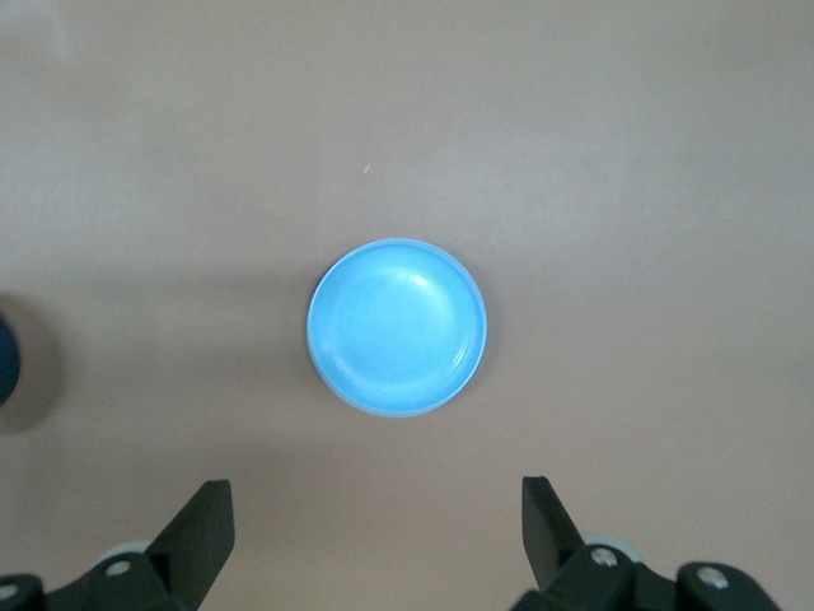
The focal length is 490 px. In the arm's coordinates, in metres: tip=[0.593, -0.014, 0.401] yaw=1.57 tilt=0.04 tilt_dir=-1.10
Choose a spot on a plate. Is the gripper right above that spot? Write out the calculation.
Plate: pixel (397, 315)
Going straight down, the gripper lands at: (408, 314)
Error right in the image: about -0.013 m
Error up in the image: about -0.001 m
Image right, in the arm's axes = (cos(yaw), sin(yaw)) = (cos(1.57), sin(1.57)) = (0.001, 1.000)
Image up, in the arm's axes = (-sin(yaw), cos(yaw)) = (-1.000, 0.001)
Move = error right * image right + error up * image up = -0.013 * (0.001, 1.000) + (-0.001) * (-1.000, 0.001) = (0.001, -0.013) m
Goal = tip + move = (0.593, -0.014) + (0.001, -0.013) = (0.594, -0.027) m
Distance to move = sqrt(0.001^2 + (-0.013)^2) = 0.013 m
Lined up (within 0.02 m)? 0.013 < 0.02, so yes
